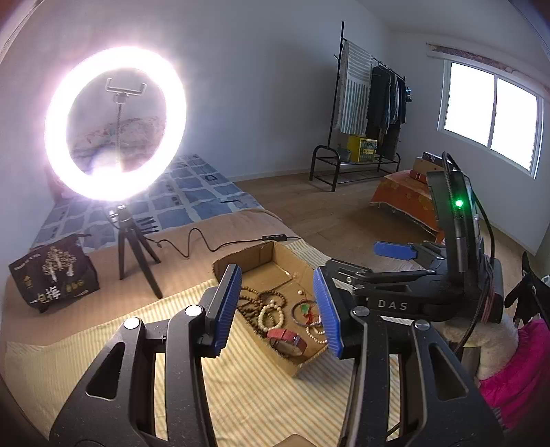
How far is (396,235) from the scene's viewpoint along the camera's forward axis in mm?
1339

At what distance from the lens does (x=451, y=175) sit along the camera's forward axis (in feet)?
0.335

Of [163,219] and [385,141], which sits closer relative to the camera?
[163,219]

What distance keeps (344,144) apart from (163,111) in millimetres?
2128

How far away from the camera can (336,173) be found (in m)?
1.848

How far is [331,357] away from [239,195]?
0.720m

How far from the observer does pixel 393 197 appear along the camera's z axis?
1496mm

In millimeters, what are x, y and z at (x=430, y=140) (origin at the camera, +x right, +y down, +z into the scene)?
(2242, -1105, 2312)

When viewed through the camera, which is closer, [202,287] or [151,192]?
[202,287]

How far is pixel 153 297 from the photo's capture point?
0.379 m

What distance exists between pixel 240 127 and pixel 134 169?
1591 mm

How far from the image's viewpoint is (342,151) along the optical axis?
2007 mm

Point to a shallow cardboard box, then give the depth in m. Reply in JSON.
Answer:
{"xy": [265, 254], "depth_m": 0.491}

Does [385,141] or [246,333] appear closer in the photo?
[246,333]

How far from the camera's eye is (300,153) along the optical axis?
223.4cm

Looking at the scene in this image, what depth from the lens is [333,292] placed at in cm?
9.4

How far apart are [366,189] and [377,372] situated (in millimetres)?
2274

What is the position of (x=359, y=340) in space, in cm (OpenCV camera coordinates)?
(3.2, 4.7, 6.7)
